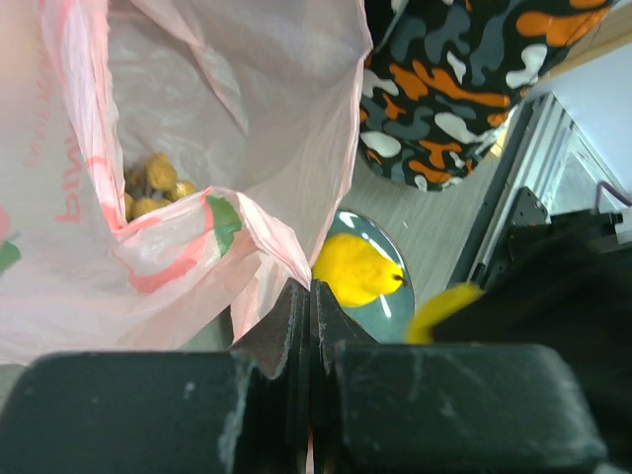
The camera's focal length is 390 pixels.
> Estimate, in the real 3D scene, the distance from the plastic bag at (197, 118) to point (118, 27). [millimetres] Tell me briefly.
Roughly 99 millimetres in a straight line.
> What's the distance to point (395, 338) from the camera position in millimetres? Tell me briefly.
Around 423 millimetres.
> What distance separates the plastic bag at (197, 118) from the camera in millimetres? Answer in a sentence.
The camera is 365 millimetres from the plastic bag at (197, 118).
